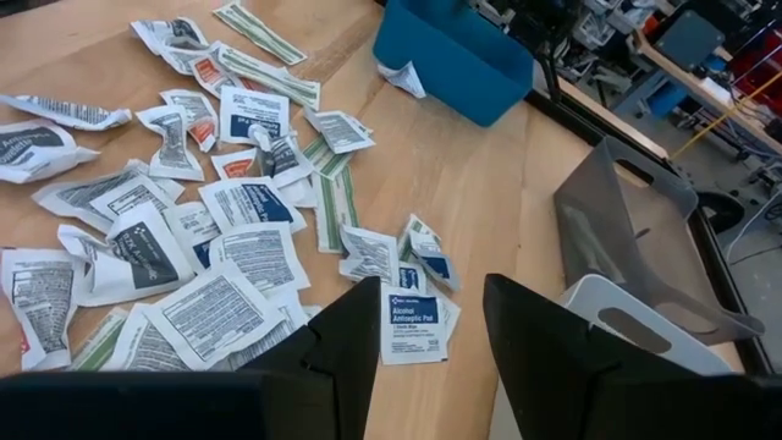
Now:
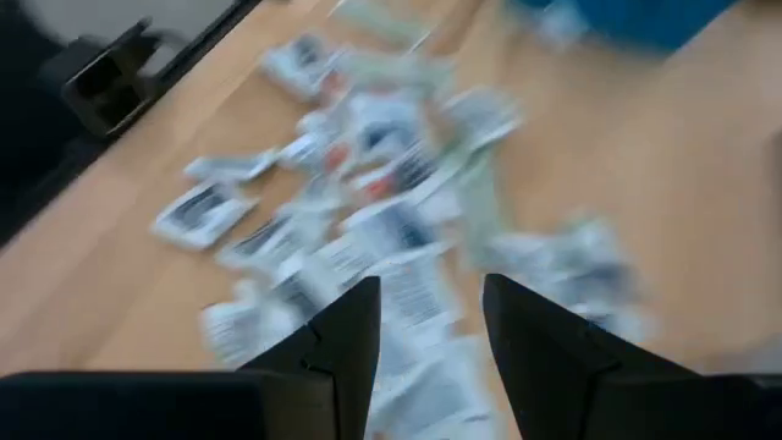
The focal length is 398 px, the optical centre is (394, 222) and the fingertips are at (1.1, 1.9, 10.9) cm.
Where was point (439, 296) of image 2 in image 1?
[292, 267]
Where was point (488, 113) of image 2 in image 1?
[346, 130]
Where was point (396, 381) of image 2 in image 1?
[239, 337]
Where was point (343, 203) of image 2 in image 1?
[201, 173]
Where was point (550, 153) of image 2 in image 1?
[393, 175]
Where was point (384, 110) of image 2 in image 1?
[254, 106]
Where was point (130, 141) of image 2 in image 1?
out of view
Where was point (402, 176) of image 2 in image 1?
[264, 163]
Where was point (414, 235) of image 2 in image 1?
[270, 213]
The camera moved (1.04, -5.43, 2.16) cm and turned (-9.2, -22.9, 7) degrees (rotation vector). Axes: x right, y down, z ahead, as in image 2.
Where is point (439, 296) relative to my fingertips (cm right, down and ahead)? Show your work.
Match in image 1: (292, 267)
Lens distortion: small
Without the rotation = (292, 267) rotated by (9.2, 22.9, -7) degrees = (456, 204)
Shift in y = 204 - 296 = -92 px
Pixels from centre = 204 - 222 = -18 px
Depth = (focal length · move down - pixels from centre · move ahead) / shift = (398 · (-5.43) - (-18) · 2.16) / (-92) = (-2161.14 - (-38.88)) / (-92) = -2122.26 / (-92) = 23.1 cm
Right of the camera = (x - centre x) · depth / focal length = (439 - 394) · 23.1 / 398 = 2.6 cm
Down from the camera = (y - centre y) · depth / focal length = (296 - 222) · 23.1 / 398 = 4.3 cm
From the fingertips = (right, down, depth) - fingertips = (2.6, 4.3, 23.1) - (1.1, 1.9, 10.9) = (1.5, 2.4, 12.2) cm
Between the fingers? no
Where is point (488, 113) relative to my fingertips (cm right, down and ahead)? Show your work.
Match in image 1: (346, 130)
Lens distortion: small
Without the rotation = (346, 130) rotated by (9.2, 22.9, -7) degrees = (494, 52)
Shift in y = 52 - 113 = -61 px
Pixels from centre = 52 - 222 = -170 px
Depth = (focal length · move down - pixels from centre · move ahead) / shift = (398 · (-5.43) - (-170) · 2.16) / (-61) = (-2161.14 - (-367.2)) / (-61) = -1793.94 / (-61) = 29.4 cm
Right of the camera = (x - centre x) · depth / focal length = (488 - 394) · 29.4 / 398 = 6.9 cm
Down from the camera = (y - centre y) · depth / focal length = (113 - 222) · 29.4 / 398 = -8.1 cm
From the fingertips = (right, down, depth) - fingertips = (6.9, -8.1, 29.4) - (1.1, 1.9, 10.9) = (5.8, -10.0, 18.5) cm
Between the fingers? no
